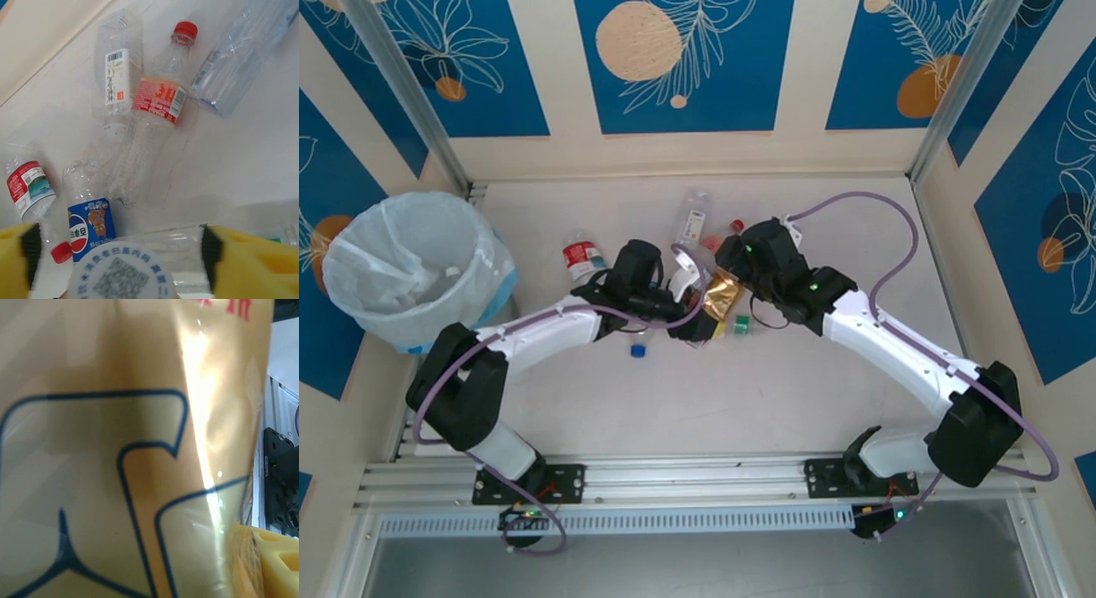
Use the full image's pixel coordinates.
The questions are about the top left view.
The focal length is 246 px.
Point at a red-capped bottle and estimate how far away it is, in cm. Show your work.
Position in the image: (160, 102)
Opposite edges: (124, 204), (186, 21)
Size in pixels = √((186 - 124)² + (204 - 21)²) = 193 px
Real size ≈ 24.0 cm
Distance from the camera = focal length · real size / size in pixels = 246 · 24.0 / 193 = 30.6 cm
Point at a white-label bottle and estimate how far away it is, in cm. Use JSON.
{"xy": [119, 75], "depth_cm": 34.2}
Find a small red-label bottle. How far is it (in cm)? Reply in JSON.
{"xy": [29, 187], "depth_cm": 43.7}
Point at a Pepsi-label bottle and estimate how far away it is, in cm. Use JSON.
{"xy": [89, 220], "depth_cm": 33.2}
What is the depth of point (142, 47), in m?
0.387
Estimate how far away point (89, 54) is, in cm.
46.6
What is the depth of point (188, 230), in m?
0.293
